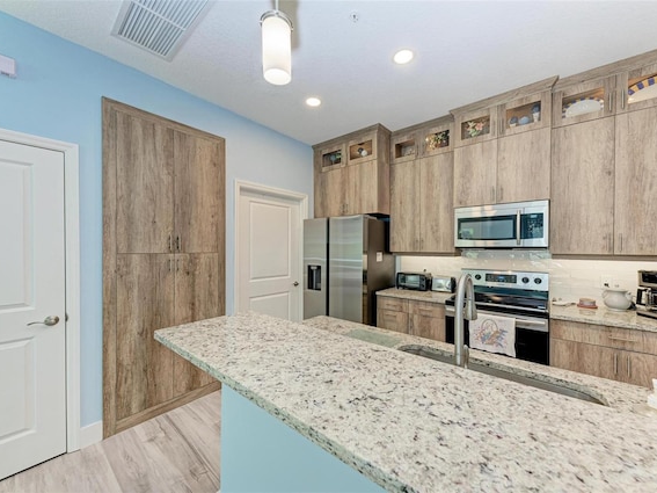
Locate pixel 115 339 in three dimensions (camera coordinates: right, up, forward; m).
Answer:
(-1.59, -0.70, 2.18)

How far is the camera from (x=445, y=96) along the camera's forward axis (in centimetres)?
257

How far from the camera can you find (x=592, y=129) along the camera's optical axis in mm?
2213

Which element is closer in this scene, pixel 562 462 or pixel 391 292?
pixel 562 462

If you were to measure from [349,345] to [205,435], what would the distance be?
1.90 meters

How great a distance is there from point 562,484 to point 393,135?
3528mm

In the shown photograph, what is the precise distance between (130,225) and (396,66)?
2.39 meters

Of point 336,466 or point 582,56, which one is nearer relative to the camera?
point 336,466

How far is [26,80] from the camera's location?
1.85 m

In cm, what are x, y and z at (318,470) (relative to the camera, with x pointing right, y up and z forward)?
(-3, -62, 78)

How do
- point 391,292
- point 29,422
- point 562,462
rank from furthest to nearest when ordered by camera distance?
point 391,292, point 29,422, point 562,462

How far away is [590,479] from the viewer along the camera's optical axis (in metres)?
0.40

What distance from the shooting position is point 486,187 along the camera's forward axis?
8.85ft

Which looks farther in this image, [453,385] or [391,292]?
[391,292]

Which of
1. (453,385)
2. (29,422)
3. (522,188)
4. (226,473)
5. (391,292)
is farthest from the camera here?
(391,292)

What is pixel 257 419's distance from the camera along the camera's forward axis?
1.01m

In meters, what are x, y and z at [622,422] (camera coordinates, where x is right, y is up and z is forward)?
(0.59, -0.35, 0.54)

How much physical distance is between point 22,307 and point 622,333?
402cm

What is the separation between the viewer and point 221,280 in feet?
9.25

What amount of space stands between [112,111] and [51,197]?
0.76 meters

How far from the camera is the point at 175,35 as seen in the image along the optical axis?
1.88 m

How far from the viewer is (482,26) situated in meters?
1.71

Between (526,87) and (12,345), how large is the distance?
13.9 ft
